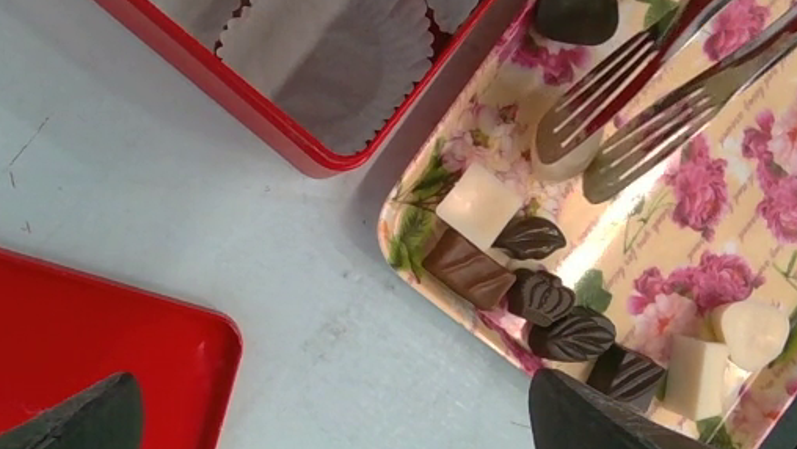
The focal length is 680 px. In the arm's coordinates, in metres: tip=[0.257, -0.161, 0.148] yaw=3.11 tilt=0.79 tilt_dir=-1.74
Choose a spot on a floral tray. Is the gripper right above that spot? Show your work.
Floral tray: pixel (774, 217)
Going straight down, the gripper lands at: (290, 309)
Offset right in the picture ~ 0.227 m
Offset up in the picture ~ 0.040 m
Picture right, in the arm's axes = (cos(yaw), sin(yaw)) = (cos(3.11), sin(3.11)) = (-1.000, 0.032)
Picture up, in the arm's axes = (-sin(yaw), cos(yaw)) = (-0.032, -1.000)
Move = offset right * picture right + offset up * picture up = 0.227 * (-1.000, 0.032) + 0.040 * (-0.032, -1.000) = (-0.228, -0.033) m
New position = tip + move = (0.257, -0.161) + (-0.228, -0.033) = (0.029, -0.194) m
Length of the move = sqrt((-0.228)**2 + (-0.033)**2) = 0.230 m
Lined up (within 0.02 m)? 0.230 >= 0.02, so no
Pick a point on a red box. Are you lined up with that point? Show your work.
Red box: pixel (149, 24)
Going straight down, the gripper lands at: (290, 309)
Offset right in the picture ~ -0.049 m
Offset up in the picture ~ 0.101 m
Picture right, in the arm's axes = (cos(yaw), sin(yaw)) = (cos(3.11), sin(3.11)) = (-1.000, 0.032)
Picture up, in the arm's axes = (-sin(yaw), cos(yaw)) = (-0.032, -1.000)
Move = offset right * picture right + offset up * picture up = -0.049 * (-1.000, 0.032) + 0.101 * (-0.032, -1.000) = (0.046, -0.103) m
New position = tip + move = (0.257, -0.161) + (0.046, -0.103) = (0.303, -0.264) m
Length of the move = sqrt(0.046**2 + (-0.103)**2) = 0.113 m
Lined up (within 0.02 m)? 0.113 >= 0.02, so no
